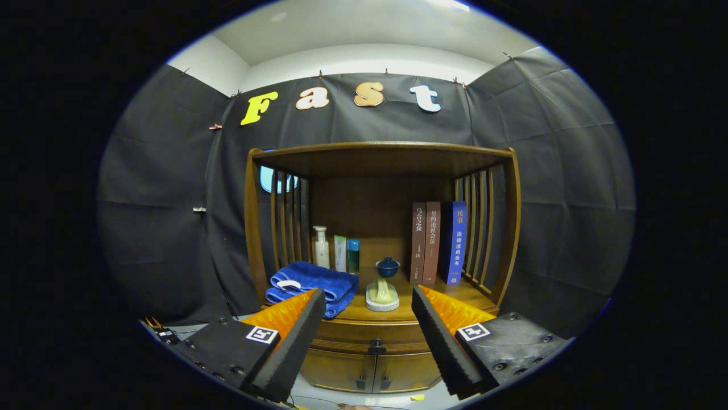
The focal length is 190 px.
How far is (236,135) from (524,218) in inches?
74.03

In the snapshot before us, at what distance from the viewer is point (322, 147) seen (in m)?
0.32

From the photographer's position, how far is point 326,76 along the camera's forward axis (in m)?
1.09

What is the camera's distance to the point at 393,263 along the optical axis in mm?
548

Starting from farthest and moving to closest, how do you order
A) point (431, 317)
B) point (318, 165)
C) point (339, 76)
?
point (339, 76), point (318, 165), point (431, 317)

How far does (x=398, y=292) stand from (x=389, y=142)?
0.41 meters

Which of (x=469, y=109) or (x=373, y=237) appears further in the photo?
(x=469, y=109)

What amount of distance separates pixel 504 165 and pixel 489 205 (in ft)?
0.40

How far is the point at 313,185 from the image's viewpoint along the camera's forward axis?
2.220ft

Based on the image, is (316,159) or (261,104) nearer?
(316,159)

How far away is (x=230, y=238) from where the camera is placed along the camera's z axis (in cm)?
100.2

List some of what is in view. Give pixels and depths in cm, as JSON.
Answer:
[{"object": "wooden cabinet", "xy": [375, 336], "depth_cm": 30.6}, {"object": "white pump bottle", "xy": [321, 247], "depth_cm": 55.1}, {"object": "folded blue towel", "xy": [310, 284], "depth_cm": 37.3}, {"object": "blue lidded cup", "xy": [388, 266], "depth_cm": 53.9}, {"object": "holder", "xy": [382, 296], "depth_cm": 36.0}]

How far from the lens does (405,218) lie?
0.65 metres

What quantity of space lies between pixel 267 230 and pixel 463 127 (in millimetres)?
1491

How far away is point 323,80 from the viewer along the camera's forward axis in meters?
1.09

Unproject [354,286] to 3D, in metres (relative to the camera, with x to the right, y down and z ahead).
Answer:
(-0.036, 0.218, 0.443)

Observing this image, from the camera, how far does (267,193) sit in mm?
973

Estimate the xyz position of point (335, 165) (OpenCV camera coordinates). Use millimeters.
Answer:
(-81, -134, 443)
